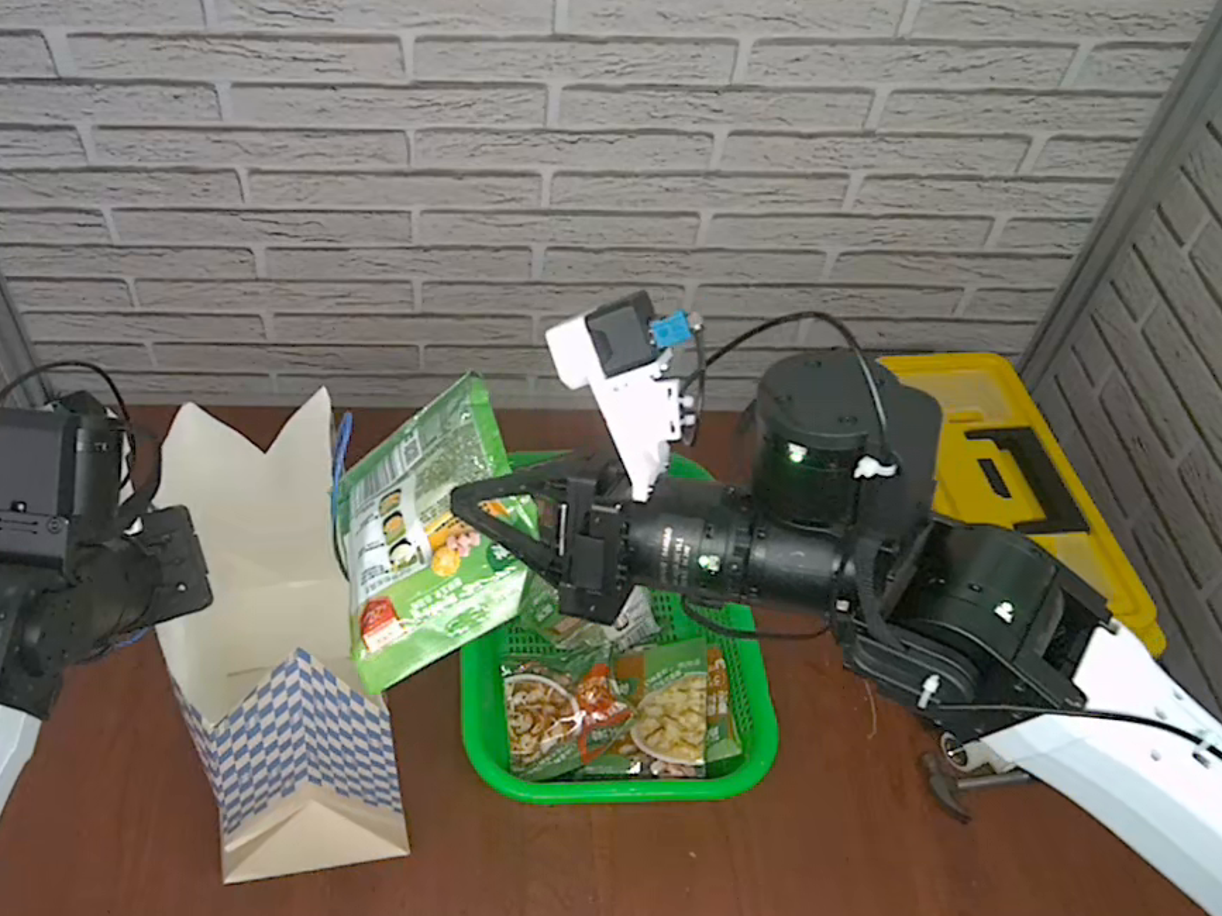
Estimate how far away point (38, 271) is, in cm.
112.0
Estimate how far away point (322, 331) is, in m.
1.191
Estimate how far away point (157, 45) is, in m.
0.932
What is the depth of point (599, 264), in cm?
111.9
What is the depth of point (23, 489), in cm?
48.9
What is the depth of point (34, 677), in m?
0.454
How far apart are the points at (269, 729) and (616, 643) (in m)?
0.410
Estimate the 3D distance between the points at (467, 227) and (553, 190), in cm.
9.8
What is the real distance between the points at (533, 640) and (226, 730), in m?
0.447
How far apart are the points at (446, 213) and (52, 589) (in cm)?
71.2
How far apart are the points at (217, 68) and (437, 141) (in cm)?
21.5
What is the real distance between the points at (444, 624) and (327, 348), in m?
0.742
